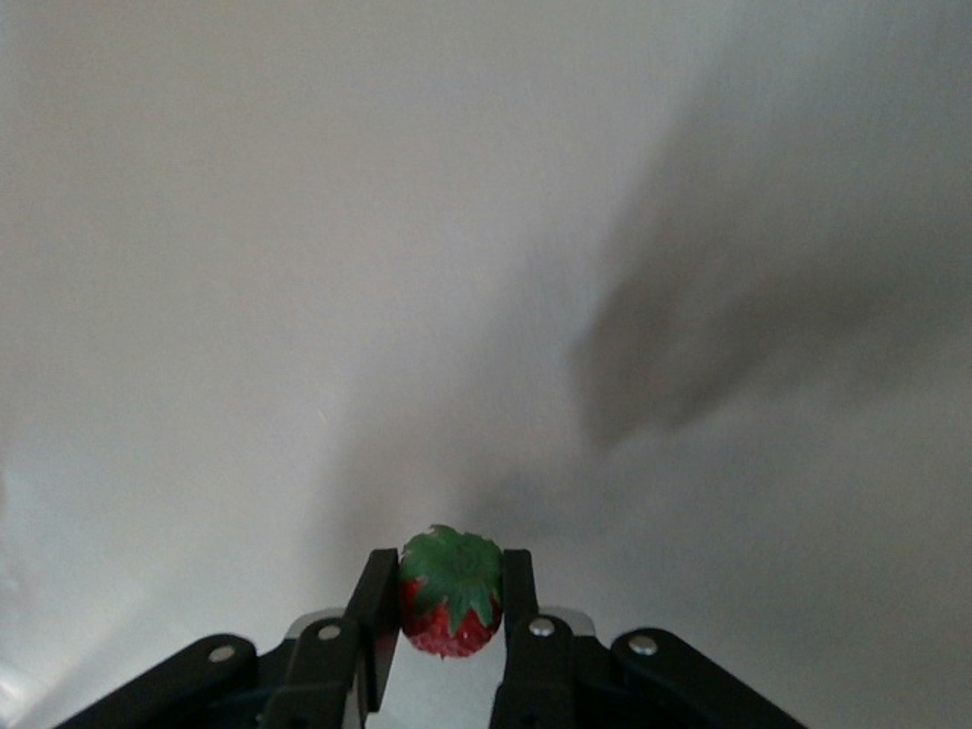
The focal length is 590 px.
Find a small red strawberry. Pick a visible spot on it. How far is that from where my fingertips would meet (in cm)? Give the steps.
Where the fingertips would meet: pixel (451, 580), depth ≈ 16.4 cm
Small red strawberry: pixel (450, 596), depth ≈ 14.6 cm
Ahead = object depth - fingertip depth = 14.6 - 16.4 = -1.8 cm
Right of the fingertips ≈ 0.1 cm
Down from the fingertips ≈ -0.3 cm
Total distance = √(ahead² + right² + down²) = √((-1.8)² + 0.1² + (-0.3)²) = 1.8 cm
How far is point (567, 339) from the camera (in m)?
0.19
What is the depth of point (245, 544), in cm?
31.2
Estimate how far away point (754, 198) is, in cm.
15.0
